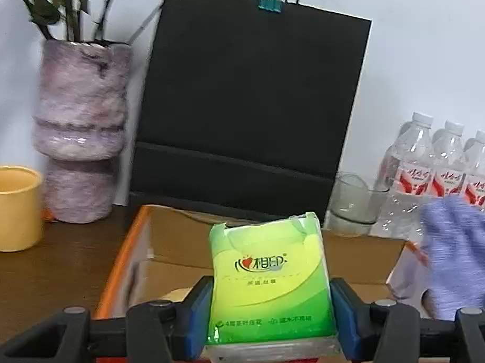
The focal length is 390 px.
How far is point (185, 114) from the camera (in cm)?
45.9
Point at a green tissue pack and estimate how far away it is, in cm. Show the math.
Position in the image: (271, 279)
Edge pixels: (256, 224), (274, 359)
Apparent size = √((274 − 256)² + (359 − 224)²) = 136 px
True size ≈ 5.1 cm
Depth = focal length × true size / apparent size = 390 × 5.1 / 136 = 14.6 cm
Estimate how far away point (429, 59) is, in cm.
57.0
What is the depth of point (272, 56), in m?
0.450
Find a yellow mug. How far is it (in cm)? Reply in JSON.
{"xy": [2, 210], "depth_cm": 36.5}
